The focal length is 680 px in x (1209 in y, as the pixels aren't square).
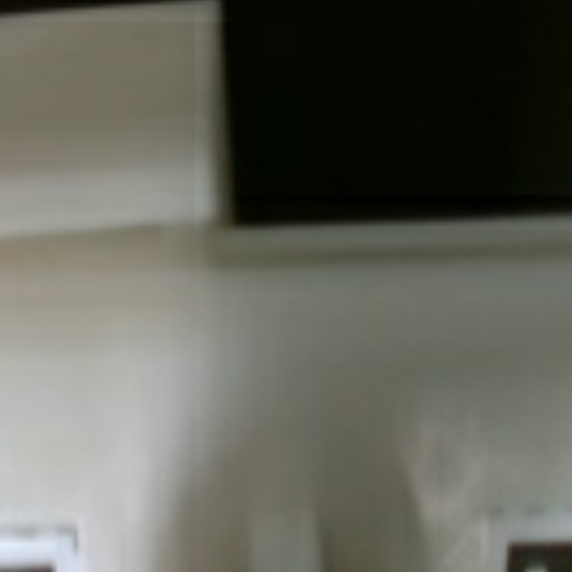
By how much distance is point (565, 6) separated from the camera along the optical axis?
12.7 cm

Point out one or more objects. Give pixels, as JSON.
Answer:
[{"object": "cabinet", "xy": [266, 357]}]

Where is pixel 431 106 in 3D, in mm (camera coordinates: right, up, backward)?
(27, 19, -130)

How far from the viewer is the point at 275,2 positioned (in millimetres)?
125

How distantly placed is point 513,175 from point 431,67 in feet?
0.07

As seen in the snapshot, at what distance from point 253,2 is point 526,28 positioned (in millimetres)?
49

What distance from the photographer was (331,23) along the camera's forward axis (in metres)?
0.13

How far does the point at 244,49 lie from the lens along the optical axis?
0.414 ft

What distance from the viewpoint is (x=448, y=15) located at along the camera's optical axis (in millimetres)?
127

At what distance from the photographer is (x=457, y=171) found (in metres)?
0.13

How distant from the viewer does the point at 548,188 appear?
5.30 inches

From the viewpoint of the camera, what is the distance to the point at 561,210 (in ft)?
0.45

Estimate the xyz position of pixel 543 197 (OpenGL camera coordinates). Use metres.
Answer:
(0.049, 0.010, -0.135)
